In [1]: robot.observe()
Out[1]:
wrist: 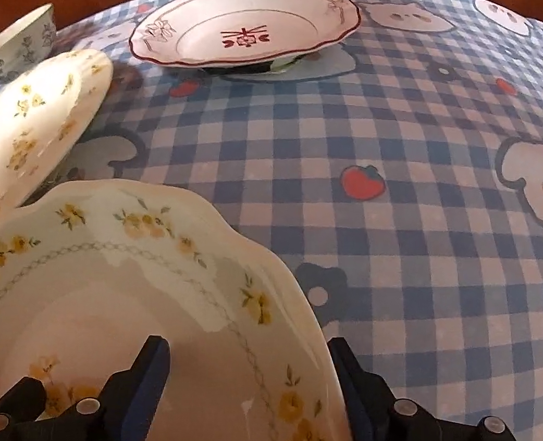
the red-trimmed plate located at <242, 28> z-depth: 9.6 in
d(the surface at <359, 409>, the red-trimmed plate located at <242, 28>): 11.1 in
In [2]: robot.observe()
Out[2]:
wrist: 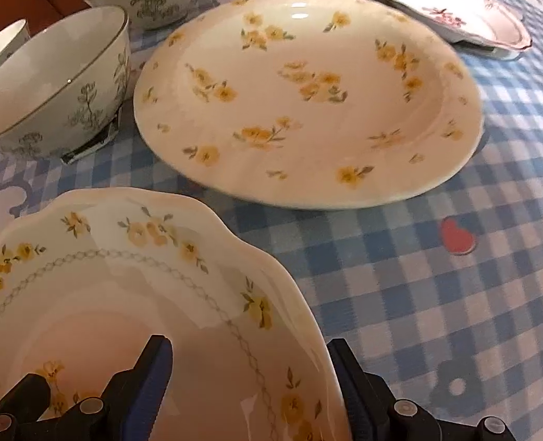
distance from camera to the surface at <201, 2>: 11.0 in
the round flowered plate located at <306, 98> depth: 7.4 in
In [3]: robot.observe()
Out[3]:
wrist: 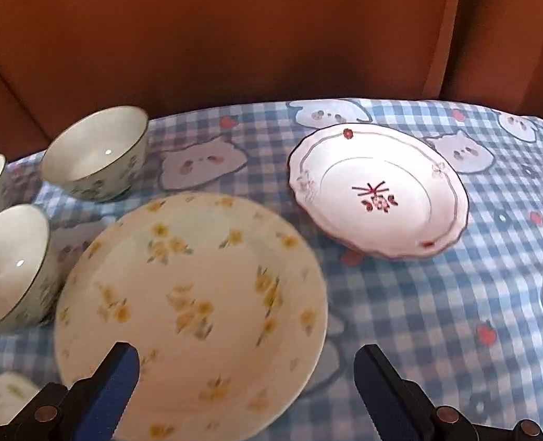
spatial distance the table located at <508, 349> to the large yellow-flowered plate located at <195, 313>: 10.7 in
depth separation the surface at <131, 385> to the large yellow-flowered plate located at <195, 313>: 5.6 in
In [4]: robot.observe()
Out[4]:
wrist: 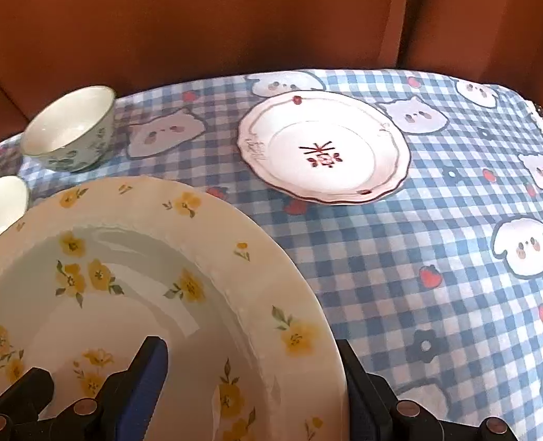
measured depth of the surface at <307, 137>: 13.9 in
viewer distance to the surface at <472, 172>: 13.5 in
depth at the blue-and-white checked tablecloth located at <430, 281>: 10.2 in
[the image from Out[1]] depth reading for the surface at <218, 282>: 4.4 in
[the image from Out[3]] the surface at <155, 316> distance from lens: 9.0 in
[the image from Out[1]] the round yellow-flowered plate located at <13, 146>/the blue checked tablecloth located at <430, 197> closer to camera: the blue checked tablecloth
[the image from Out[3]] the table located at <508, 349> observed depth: 8.1 in
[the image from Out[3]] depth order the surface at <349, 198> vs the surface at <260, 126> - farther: the surface at <260, 126>
